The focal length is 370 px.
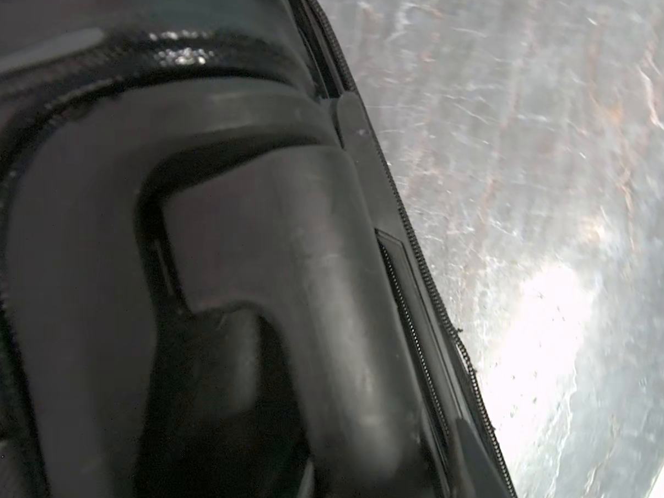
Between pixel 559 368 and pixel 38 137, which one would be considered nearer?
pixel 38 137

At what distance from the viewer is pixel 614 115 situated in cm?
23.0

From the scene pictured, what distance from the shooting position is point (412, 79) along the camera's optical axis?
0.253 m

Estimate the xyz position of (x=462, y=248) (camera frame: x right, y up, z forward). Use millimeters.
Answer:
(93, 0, 252)

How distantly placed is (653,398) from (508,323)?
0.371ft

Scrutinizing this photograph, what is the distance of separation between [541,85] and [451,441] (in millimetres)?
250

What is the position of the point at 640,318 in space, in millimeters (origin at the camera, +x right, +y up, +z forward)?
(216, -46, 233)

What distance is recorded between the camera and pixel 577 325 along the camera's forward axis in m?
0.241

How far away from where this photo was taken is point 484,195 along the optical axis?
0.813 ft

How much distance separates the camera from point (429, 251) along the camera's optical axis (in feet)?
0.840

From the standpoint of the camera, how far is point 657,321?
23.1 centimetres

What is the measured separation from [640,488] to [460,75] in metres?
0.302

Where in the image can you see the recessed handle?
[249,259]

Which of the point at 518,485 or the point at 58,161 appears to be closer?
the point at 58,161

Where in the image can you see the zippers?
[426,288]

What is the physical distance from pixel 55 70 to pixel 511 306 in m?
0.258

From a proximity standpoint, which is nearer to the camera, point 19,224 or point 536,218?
point 19,224

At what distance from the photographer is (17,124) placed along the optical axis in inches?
2.83

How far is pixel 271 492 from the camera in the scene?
7.8cm
